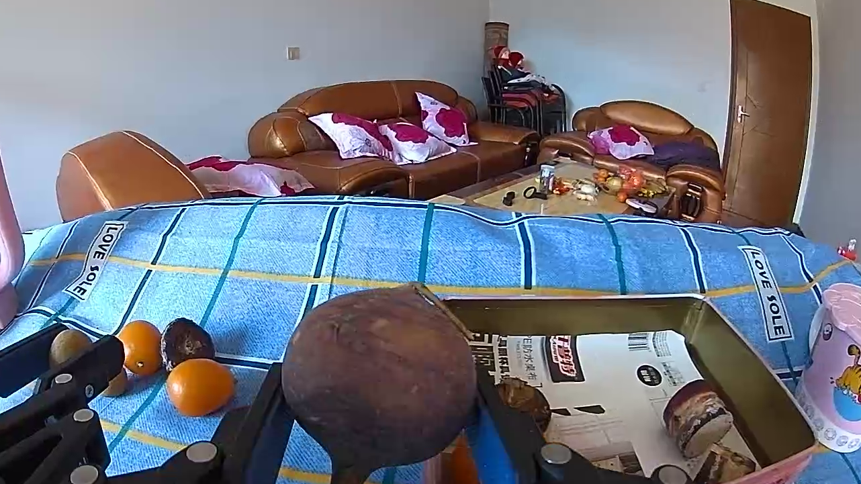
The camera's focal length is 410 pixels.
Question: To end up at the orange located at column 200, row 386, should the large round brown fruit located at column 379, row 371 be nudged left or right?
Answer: Left.

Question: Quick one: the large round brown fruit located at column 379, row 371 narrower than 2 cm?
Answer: No.

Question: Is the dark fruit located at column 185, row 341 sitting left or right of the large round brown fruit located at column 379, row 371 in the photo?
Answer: Left.

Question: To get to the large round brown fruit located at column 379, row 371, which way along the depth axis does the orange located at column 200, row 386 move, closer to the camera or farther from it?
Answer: Closer.

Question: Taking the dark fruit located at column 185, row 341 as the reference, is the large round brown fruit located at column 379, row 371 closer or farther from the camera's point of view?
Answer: Closer.

